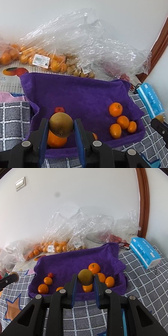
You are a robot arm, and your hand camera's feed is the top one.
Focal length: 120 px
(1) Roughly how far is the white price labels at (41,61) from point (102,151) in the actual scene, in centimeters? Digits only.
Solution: 34.4
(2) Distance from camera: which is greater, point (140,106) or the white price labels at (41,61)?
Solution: point (140,106)
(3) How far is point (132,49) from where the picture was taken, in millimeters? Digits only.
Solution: 329
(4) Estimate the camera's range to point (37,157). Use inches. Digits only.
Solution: 2.3
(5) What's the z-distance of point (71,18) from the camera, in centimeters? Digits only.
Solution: 31.2
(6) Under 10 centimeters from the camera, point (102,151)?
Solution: yes
